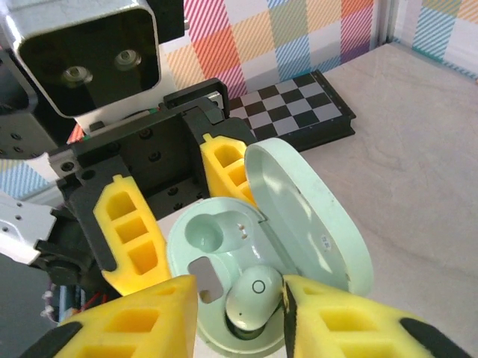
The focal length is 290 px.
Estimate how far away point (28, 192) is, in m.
0.670
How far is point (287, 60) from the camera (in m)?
0.707
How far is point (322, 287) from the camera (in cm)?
8.0
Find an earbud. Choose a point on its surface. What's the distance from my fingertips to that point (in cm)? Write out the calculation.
Where the fingertips would meet: pixel (240, 290), depth ≈ 9.3 cm
Earbud: pixel (252, 300), depth ≈ 9.1 cm
Forward = object depth − fingertip depth = 9.1 − 9.3 = -0.2 cm
Right of the fingertips ≈ 0.4 cm
Down from the fingertips ≈ 0.2 cm
Straight-line distance = √(forward² + right² + down²) = √((-0.2)² + 0.4² + 0.2²) = 0.5 cm
